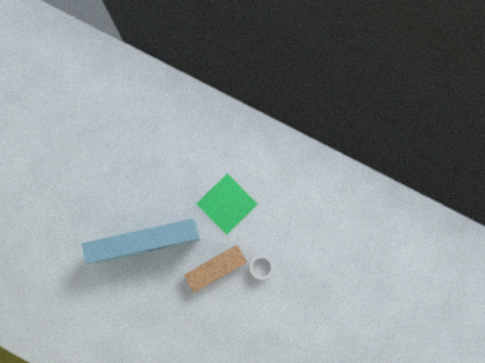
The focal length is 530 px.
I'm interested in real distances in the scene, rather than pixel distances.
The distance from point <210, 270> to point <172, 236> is 3.4 inches.
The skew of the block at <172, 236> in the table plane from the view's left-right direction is 13°.
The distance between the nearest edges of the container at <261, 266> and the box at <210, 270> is 0.2 inches.
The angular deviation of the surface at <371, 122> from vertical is 0°.
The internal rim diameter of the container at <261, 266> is 1.1 inches.
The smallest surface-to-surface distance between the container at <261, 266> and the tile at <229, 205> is 2.1 inches.
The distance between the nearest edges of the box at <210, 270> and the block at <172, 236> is 1.3 inches.
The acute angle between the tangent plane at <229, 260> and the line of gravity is 90°.
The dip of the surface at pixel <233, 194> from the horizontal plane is 0°.
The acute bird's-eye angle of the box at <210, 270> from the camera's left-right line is 30°.
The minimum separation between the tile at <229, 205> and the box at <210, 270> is 0.8 inches.
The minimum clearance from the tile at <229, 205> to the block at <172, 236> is 0.8 inches.
